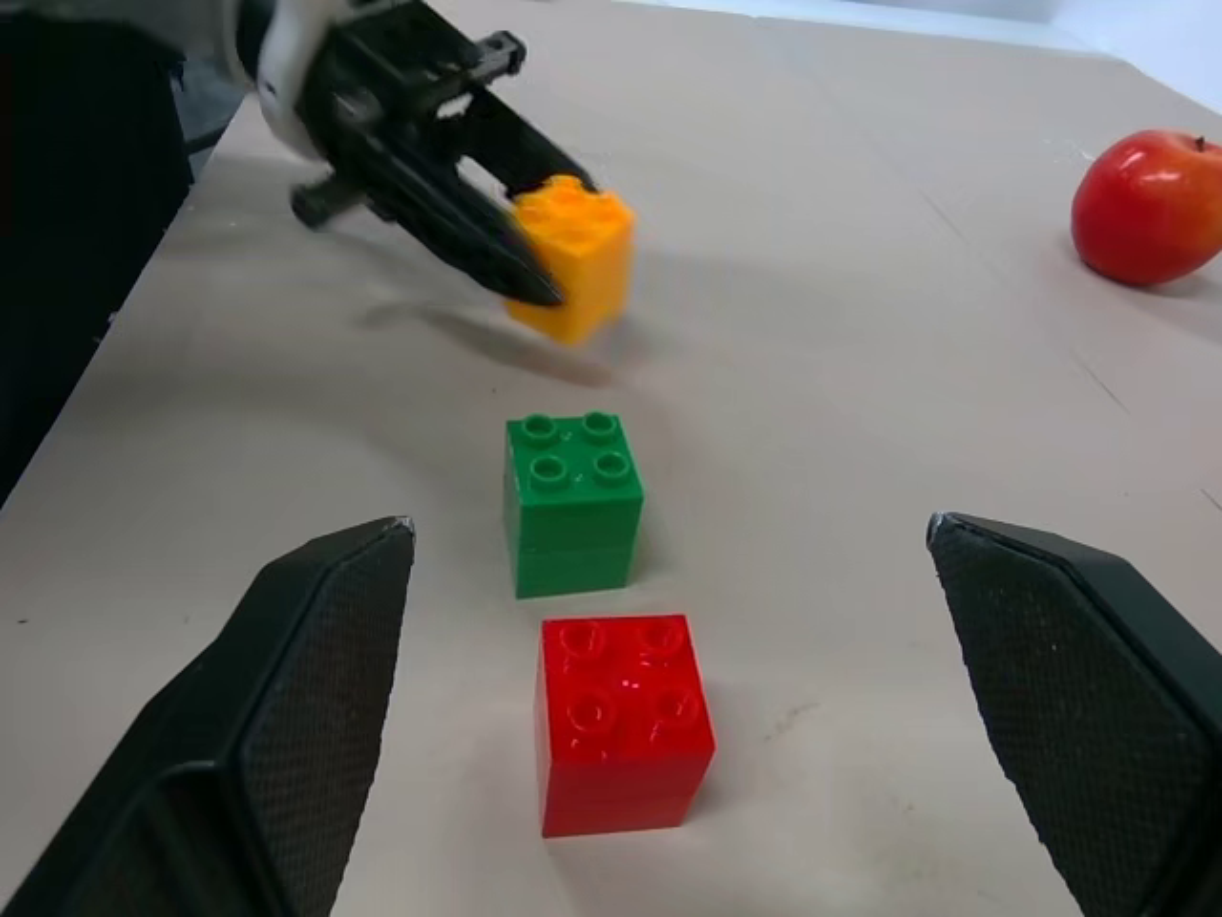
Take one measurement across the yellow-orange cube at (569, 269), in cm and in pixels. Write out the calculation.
Actual span ≈ 5.3 cm
Edge pixels: (566, 342), (575, 178)
Apparent span = √((575 − 566)² + (342 − 178)²) = 164 px
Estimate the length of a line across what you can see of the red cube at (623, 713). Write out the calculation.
Actual span ≈ 4.5 cm
Edge pixels: (617, 619), (631, 829)
Apparent span = √((631 − 617)² + (829 − 619)²) = 210 px
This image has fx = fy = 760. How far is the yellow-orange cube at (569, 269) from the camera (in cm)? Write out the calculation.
Depth = focal length × actual span / apparent span = 760 × 5.3 / 164 = 24.6 cm
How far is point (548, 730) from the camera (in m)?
0.146
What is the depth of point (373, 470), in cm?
22.7
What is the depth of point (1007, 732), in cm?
8.4
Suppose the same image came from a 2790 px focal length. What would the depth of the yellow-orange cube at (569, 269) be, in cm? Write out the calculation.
Depth = focal length × actual span / apparent span = 2790 × 5.3 / 164 = 90.2 cm
